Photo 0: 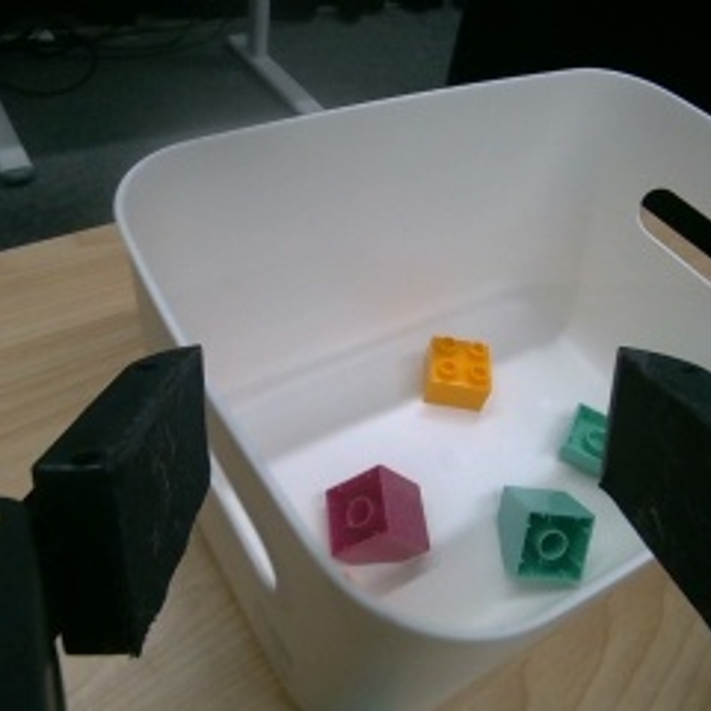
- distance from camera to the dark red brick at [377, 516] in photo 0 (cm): 26.0
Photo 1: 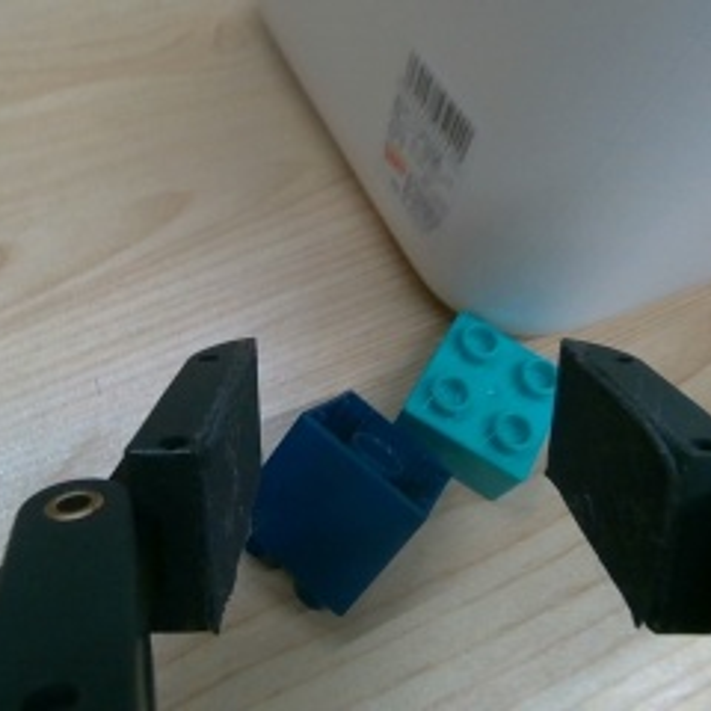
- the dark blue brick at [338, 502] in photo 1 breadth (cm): 3.0
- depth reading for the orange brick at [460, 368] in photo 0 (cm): 33.3
